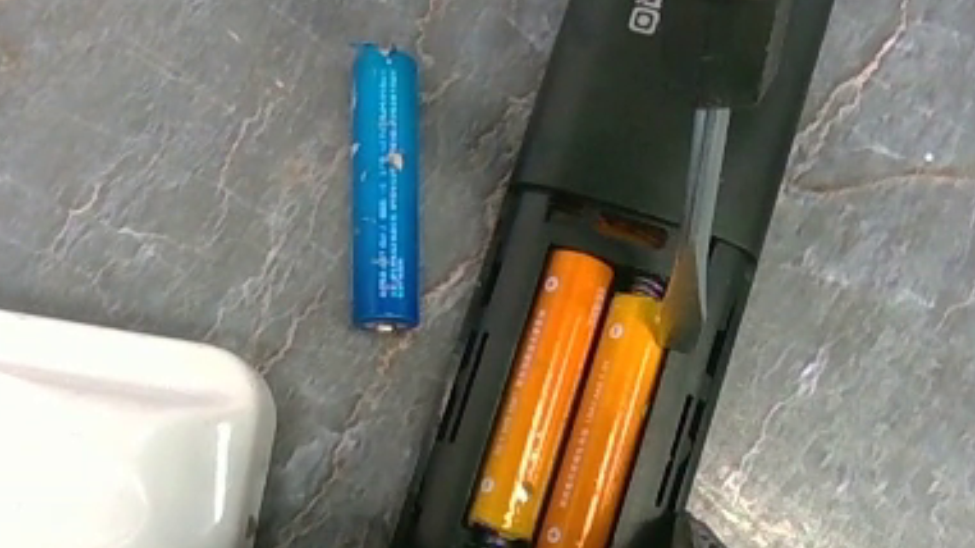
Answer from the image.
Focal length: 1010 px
approx. length of the blue battery @ (382, 75) (mm): 44
the blue battery @ (382, 75) range from camera (mm): 152
